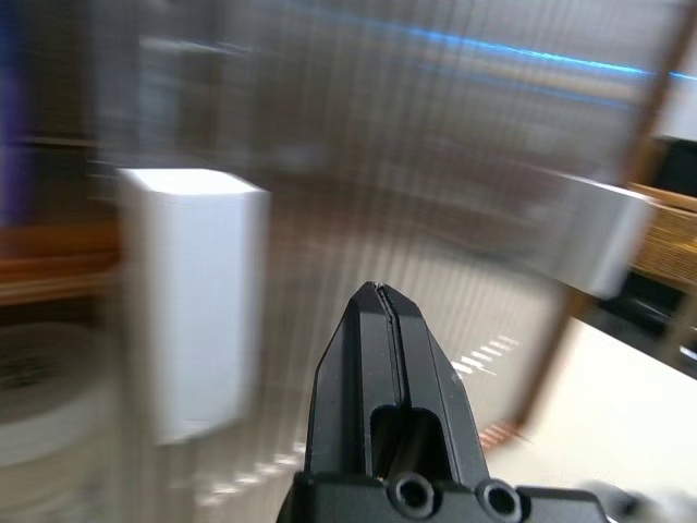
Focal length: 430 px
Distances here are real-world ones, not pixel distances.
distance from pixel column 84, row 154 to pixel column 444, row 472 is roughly 10.6 centimeters
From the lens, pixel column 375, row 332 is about 8.3 centimeters away.
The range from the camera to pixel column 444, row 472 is 6.6 centimeters.
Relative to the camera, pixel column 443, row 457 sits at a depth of 6.6 centimeters.
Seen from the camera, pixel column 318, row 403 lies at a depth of 7.4 centimeters.
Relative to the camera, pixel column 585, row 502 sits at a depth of 6.3 centimeters.
